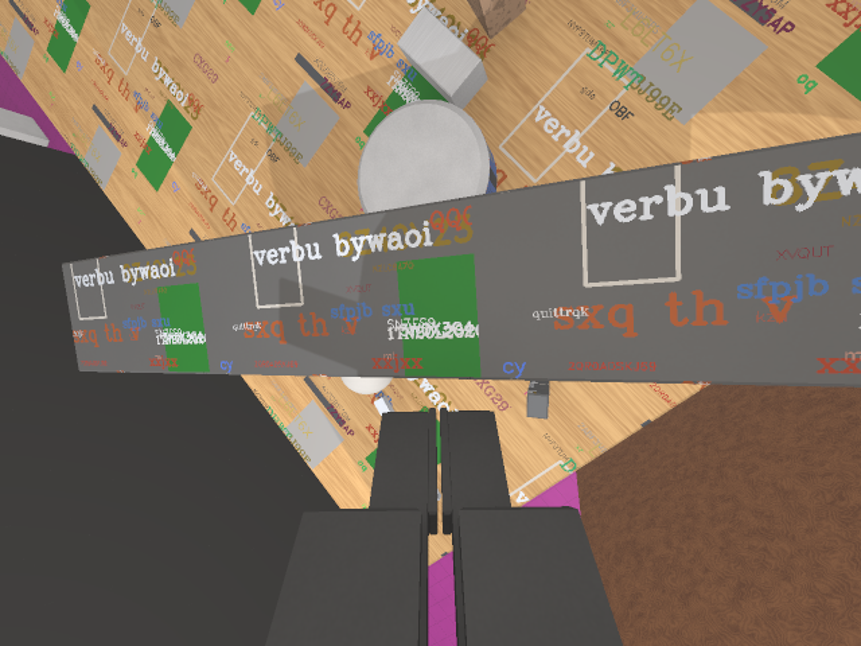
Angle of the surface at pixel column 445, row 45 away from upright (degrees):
90
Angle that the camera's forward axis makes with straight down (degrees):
21
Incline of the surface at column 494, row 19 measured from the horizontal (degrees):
90
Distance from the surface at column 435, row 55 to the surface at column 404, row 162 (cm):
6.6
